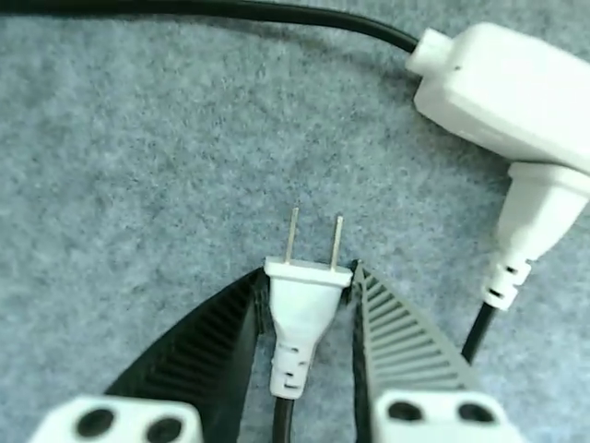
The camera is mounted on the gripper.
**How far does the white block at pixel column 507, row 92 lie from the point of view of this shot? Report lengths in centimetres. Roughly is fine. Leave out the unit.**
11

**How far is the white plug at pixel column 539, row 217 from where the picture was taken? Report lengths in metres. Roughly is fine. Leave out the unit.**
0.12

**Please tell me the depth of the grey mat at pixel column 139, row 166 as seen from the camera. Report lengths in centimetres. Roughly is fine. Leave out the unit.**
15

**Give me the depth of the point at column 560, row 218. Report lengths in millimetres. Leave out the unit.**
120

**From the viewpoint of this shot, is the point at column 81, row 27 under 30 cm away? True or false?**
true

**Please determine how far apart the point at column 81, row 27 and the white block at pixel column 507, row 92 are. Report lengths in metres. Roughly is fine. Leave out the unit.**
0.14

